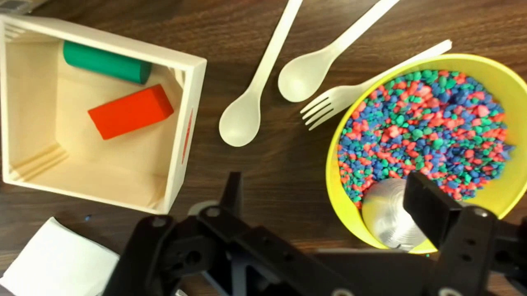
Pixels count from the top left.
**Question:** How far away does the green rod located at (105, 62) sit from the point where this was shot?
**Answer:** It's about 24.7 cm away.

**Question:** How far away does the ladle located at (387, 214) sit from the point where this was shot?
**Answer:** It's about 27.0 cm away.

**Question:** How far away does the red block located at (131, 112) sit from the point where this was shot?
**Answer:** It's about 26.2 cm away.

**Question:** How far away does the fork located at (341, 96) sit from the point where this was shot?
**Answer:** It's about 28.9 cm away.

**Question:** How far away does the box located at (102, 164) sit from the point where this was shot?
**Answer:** It's about 30.9 cm away.

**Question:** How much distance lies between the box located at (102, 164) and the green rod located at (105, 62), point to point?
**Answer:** 11.2 cm or so.

